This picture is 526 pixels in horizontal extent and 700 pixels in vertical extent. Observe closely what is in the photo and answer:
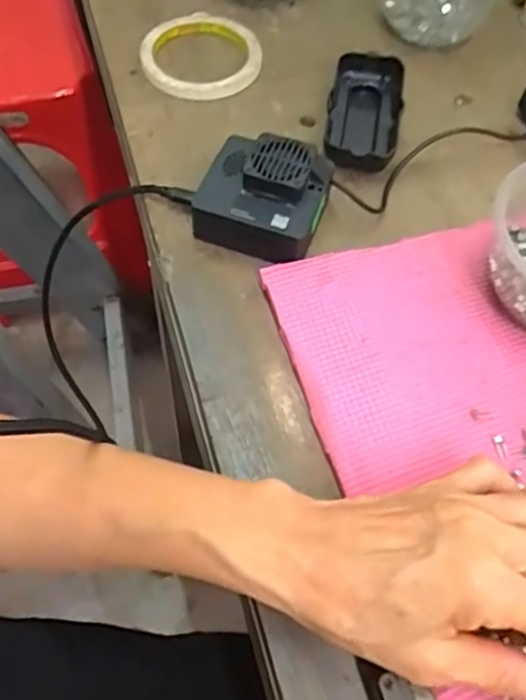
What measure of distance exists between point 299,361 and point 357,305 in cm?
5.3

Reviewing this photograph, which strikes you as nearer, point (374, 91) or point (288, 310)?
point (288, 310)

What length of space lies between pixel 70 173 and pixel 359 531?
104.2cm

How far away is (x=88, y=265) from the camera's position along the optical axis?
94.4cm

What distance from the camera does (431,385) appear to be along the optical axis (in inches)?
14.58

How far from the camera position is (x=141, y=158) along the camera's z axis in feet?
1.456

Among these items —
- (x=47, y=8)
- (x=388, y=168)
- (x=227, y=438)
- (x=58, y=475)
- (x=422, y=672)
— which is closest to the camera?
(x=422, y=672)

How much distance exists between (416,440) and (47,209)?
23.72 inches

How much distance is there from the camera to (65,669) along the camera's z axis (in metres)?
0.458

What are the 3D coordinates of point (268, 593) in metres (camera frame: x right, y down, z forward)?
(0.002, 0.099, 0.264)

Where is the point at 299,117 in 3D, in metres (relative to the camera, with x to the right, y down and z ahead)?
(0.028, -0.179, 0.481)

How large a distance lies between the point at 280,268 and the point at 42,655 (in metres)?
0.331

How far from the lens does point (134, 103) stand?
47.7cm

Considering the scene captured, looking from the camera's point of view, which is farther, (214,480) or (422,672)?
(214,480)

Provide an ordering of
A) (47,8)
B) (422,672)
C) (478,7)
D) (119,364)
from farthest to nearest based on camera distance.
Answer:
(119,364) → (47,8) → (478,7) → (422,672)

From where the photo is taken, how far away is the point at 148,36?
50.6 cm

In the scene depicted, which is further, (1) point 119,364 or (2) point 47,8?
(1) point 119,364

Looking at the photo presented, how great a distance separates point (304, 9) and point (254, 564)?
48.3cm

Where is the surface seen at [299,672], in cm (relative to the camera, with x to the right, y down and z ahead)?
(1.7, 15.1, 30.6)

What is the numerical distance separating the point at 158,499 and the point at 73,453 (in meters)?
0.049

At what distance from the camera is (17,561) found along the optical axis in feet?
0.989

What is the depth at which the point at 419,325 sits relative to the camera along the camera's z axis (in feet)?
1.272

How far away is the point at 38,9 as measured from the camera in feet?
2.808
